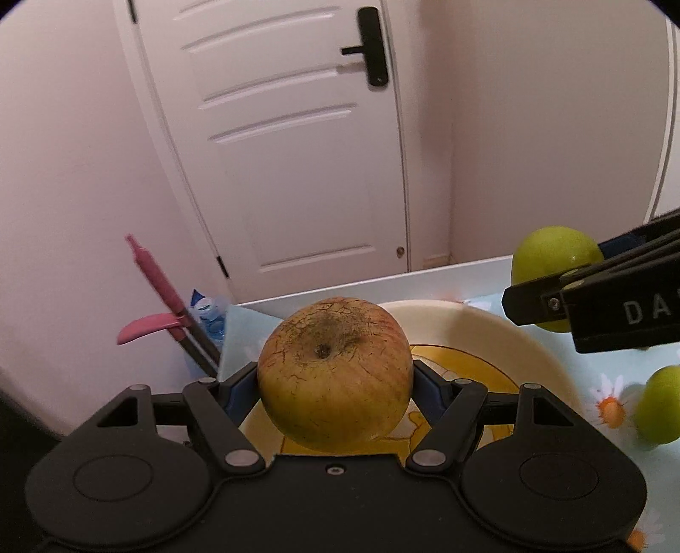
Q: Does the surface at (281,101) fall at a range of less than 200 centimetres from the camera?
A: Yes
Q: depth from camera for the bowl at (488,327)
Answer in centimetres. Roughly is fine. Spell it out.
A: Nineteen centimetres
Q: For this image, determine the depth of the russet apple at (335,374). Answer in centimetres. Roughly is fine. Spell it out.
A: Eleven centimetres
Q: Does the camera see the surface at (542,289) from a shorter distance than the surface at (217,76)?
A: Yes
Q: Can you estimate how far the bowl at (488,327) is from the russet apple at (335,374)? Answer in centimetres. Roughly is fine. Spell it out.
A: Thirteen centimetres
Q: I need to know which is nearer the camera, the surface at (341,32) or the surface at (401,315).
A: The surface at (401,315)
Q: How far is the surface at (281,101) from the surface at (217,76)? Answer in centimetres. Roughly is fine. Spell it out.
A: Twenty-three centimetres
